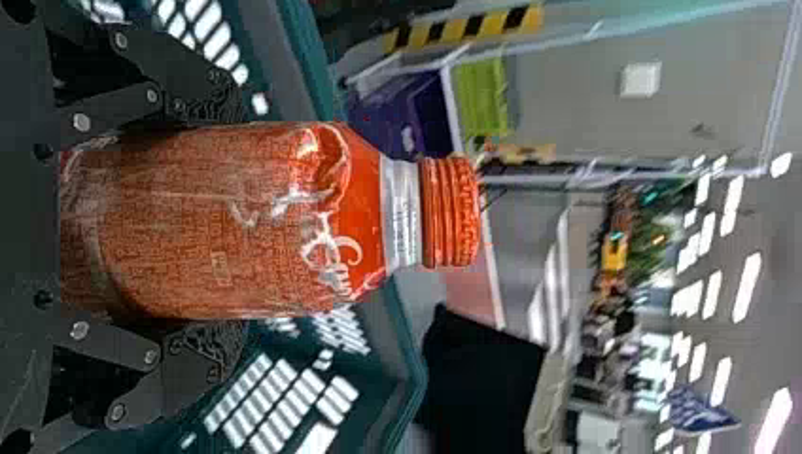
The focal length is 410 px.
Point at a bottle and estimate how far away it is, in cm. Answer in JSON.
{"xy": [258, 220], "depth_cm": 12.6}
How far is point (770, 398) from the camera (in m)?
4.156
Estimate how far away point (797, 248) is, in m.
4.115
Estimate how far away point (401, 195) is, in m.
0.141
